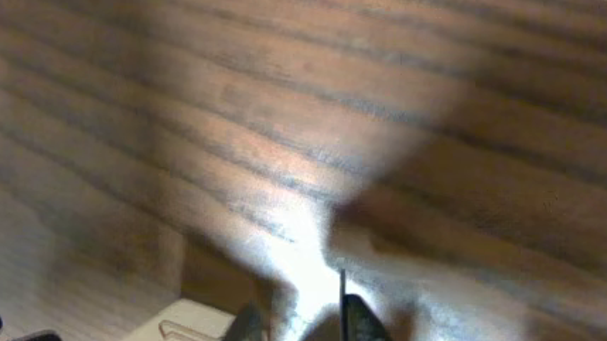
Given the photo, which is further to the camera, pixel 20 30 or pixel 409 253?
pixel 20 30

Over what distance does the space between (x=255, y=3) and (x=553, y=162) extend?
77 mm

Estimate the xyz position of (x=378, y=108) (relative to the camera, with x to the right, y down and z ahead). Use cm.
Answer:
(1.7, -1.4, 10.7)

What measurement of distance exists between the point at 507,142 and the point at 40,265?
0.146 meters

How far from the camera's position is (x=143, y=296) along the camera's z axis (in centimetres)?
13.7

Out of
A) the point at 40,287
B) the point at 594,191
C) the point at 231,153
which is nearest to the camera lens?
the point at 594,191

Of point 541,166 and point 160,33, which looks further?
point 160,33

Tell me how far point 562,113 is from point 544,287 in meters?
0.038

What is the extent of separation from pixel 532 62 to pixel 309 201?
0.192 ft

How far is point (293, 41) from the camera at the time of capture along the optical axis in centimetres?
11.2

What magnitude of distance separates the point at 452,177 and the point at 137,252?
92 mm

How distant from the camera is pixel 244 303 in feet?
0.414

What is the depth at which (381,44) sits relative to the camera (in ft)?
0.345

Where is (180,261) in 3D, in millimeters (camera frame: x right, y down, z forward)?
(-35, 26, 131)

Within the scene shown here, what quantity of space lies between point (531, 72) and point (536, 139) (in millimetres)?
14

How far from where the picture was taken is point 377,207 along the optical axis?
11.1cm

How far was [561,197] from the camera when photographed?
0.097 m

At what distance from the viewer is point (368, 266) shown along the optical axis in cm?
11.3

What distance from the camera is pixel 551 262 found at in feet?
0.327

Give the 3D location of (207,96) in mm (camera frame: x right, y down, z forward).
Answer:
(-26, -20, 121)

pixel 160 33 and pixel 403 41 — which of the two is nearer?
pixel 403 41

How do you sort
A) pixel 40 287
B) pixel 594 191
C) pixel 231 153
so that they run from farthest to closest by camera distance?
pixel 40 287
pixel 231 153
pixel 594 191

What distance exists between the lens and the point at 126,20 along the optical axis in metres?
0.127
